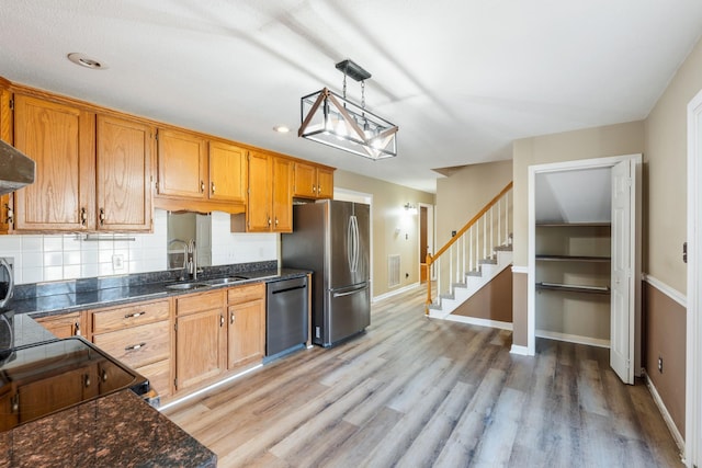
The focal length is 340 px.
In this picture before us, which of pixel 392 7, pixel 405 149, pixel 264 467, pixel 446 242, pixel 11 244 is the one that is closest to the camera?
pixel 392 7

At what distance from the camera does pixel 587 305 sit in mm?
3998

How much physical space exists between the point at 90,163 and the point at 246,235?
1705 mm

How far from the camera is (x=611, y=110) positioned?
9.14ft

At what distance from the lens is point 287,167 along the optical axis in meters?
4.07

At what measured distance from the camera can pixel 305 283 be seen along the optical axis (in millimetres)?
3875

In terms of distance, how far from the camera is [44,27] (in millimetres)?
1610

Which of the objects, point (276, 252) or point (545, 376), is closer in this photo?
point (545, 376)

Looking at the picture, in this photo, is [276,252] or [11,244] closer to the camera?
[11,244]

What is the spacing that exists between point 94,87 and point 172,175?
87cm

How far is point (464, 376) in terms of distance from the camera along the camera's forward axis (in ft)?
10.3

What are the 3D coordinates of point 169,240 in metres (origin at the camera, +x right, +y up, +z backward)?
(-1.74, -0.06, -3.23)

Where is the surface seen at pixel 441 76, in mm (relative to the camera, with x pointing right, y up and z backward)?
(581, 1015, -2164)

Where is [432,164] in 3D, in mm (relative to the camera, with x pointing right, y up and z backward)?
(1175, 993, -4844)

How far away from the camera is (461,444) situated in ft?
7.06

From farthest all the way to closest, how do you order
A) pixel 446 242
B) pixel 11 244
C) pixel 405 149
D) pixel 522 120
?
pixel 446 242 > pixel 405 149 > pixel 522 120 > pixel 11 244

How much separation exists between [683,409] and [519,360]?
1.53 metres

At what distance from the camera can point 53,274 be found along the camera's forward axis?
101 inches

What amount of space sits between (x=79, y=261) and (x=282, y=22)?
96.8 inches

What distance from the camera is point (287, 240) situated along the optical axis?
4.26m

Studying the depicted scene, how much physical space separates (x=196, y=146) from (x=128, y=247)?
1084 millimetres

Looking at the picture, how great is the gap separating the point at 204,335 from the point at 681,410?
134 inches

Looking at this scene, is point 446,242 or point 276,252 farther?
point 446,242
